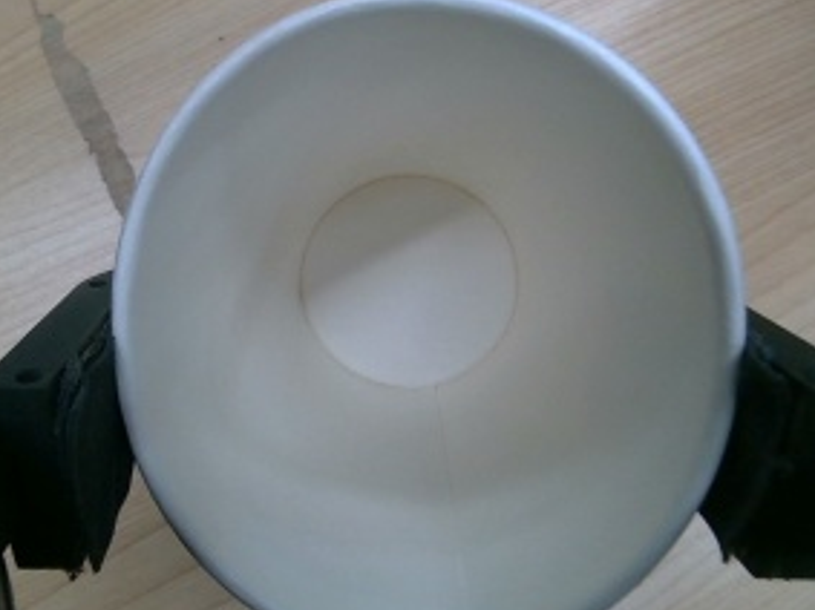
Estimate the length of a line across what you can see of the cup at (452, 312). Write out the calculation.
True span ≈ 7.8 cm
Edges: (116, 312), (741, 312)
Span in pixels = 741 - 116 = 625 px
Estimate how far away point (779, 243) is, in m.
0.176
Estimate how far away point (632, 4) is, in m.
0.180
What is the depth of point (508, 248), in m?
0.135
